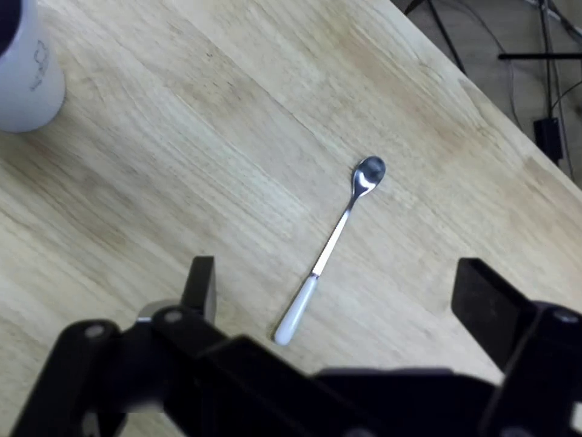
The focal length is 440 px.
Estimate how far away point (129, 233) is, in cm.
34.3
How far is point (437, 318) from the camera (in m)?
0.40
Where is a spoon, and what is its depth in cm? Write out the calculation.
Location: (330, 246)
Edge pixels: (273, 340), (378, 157)
Apparent span = sqrt((378 - 273)**2 + (340 - 157)**2) = 211 px
Actual span ~ 17.9 cm
Depth = focal length * actual span / apparent span = 440 * 17.9 / 211 = 37.3 cm
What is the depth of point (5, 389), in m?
0.33
